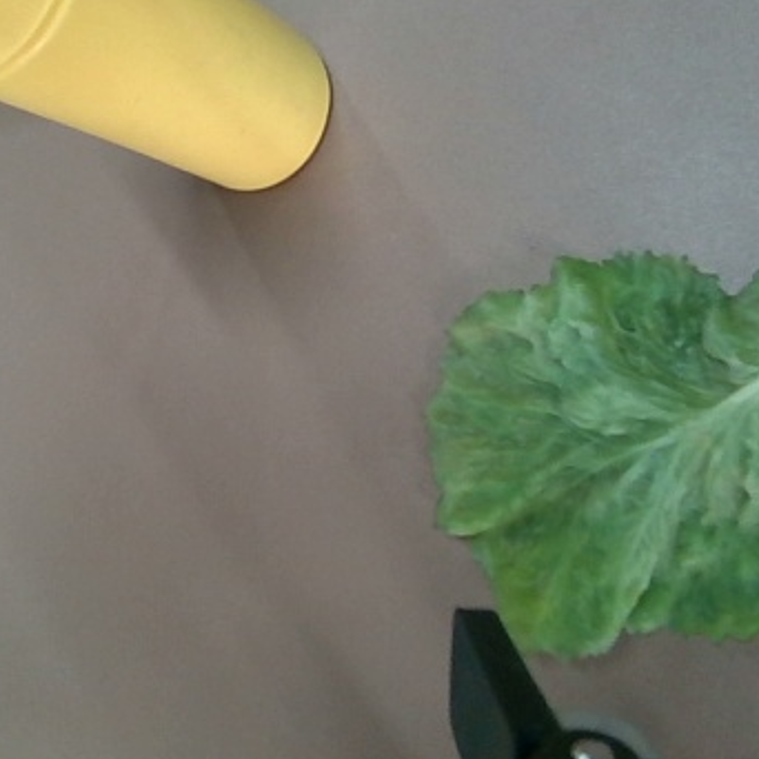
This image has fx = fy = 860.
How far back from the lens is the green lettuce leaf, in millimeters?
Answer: 246
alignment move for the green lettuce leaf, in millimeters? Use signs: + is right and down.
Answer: (120, -18)
